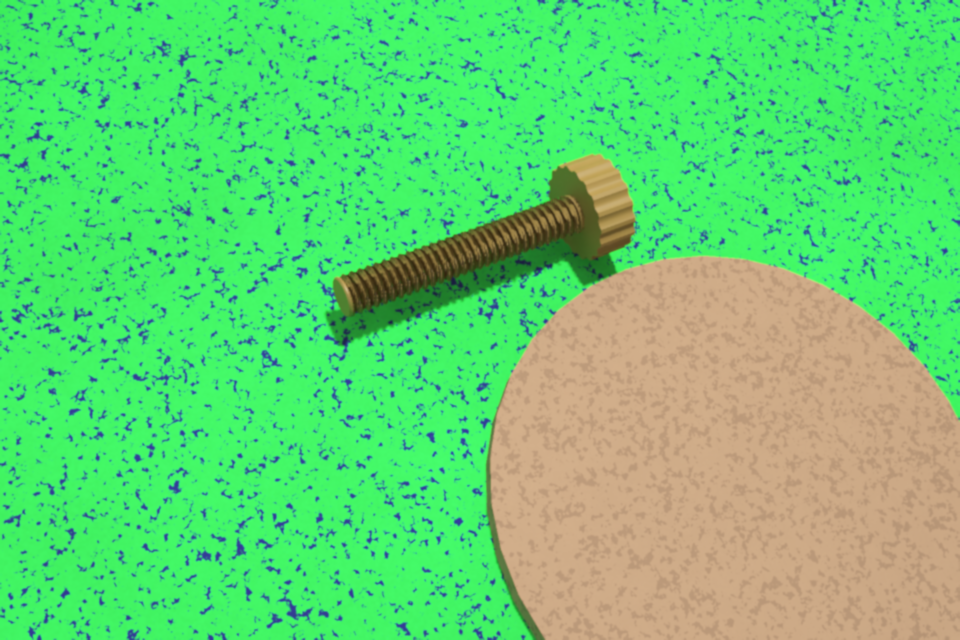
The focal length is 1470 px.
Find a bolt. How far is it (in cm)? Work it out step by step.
Pixel: (569, 216)
Opposite edges: (335, 298), (628, 193)
Size in the image = √((628 - 335)² + (298 - 193)²) = 311 px
True size ≈ 5.9 cm
Depth = focal length · true size / size in the image = 1470 · 5.9 / 311 = 27.9 cm
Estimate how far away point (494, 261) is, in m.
0.276
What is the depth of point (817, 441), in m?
0.279
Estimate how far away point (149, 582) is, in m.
0.246
